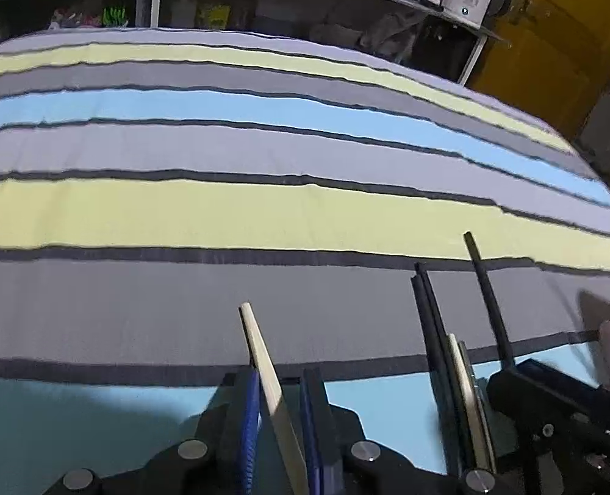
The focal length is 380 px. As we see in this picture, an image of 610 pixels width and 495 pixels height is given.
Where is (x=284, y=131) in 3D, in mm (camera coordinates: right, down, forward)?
(-12, -73, 228)

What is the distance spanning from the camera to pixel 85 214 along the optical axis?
0.148m

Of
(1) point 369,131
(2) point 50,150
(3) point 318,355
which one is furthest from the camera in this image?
(1) point 369,131

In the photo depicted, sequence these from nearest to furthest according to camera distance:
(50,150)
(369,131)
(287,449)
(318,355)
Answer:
(287,449) → (318,355) → (50,150) → (369,131)

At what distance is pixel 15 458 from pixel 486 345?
7.76 inches

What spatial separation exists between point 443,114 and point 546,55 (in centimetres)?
138.0

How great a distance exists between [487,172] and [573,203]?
0.134 meters

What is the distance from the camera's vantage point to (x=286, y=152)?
213 millimetres

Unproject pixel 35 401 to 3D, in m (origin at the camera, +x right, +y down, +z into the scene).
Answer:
(-0.089, 0.050, 0.093)

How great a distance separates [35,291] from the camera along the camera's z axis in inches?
4.64

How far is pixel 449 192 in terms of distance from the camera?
9.15 inches

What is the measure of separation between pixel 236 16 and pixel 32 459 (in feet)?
4.521

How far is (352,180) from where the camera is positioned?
210 mm

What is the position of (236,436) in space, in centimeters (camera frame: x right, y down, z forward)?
(-1.6, 4.5, 8.1)

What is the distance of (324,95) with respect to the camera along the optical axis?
0.280 metres

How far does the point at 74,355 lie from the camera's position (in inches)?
4.26

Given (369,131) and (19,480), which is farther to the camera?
(369,131)

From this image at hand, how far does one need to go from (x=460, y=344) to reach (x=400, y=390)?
0.040 meters

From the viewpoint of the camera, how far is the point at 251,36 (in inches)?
13.68

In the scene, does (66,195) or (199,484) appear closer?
(199,484)

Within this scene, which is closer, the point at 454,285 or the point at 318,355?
the point at 318,355

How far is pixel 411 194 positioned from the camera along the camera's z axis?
217 millimetres

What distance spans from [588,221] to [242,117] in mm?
335
